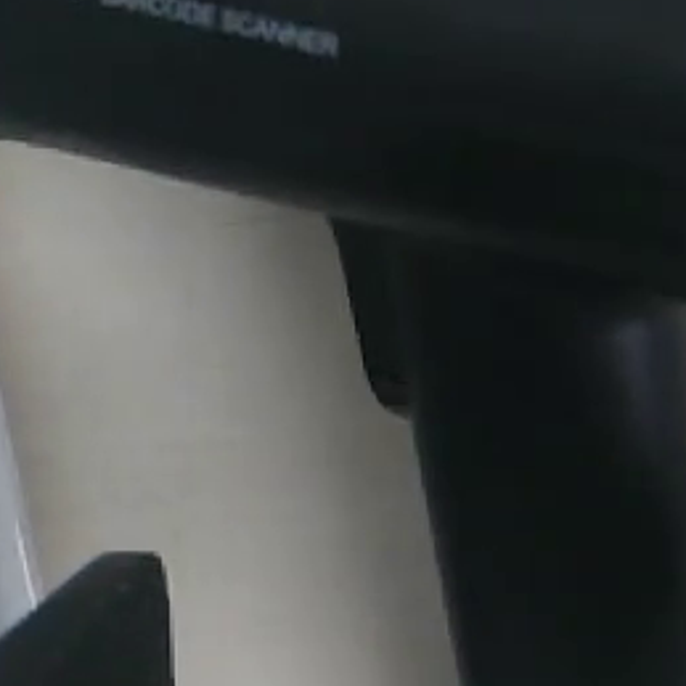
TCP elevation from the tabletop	7.1cm
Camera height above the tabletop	17.6cm
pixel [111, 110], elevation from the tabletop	6.5cm
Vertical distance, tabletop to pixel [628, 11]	6.2cm
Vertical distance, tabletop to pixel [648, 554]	3.5cm
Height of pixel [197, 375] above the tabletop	0.0cm
